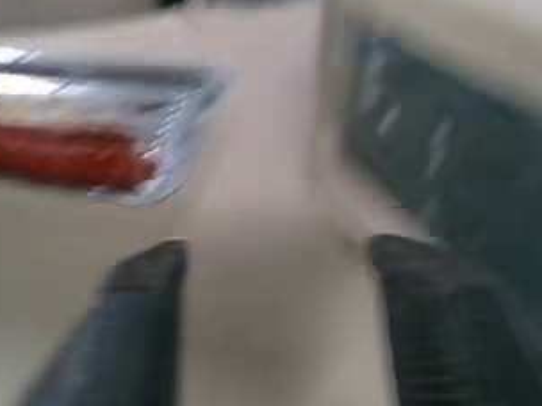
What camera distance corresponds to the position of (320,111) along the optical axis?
36.7 cm

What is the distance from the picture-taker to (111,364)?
6.7cm

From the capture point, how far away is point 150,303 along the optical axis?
3.00 inches

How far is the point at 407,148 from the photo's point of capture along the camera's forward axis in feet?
1.082

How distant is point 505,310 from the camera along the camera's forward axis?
7.3 cm

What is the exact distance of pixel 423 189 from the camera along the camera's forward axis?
12.77 inches

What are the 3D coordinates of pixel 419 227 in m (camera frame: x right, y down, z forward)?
(0.069, 0.011, 0.331)

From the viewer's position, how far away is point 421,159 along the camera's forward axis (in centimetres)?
32.2

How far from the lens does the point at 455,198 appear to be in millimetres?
306

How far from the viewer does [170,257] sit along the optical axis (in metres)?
0.090

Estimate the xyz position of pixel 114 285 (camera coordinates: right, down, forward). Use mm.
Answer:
(-18, 10, 80)
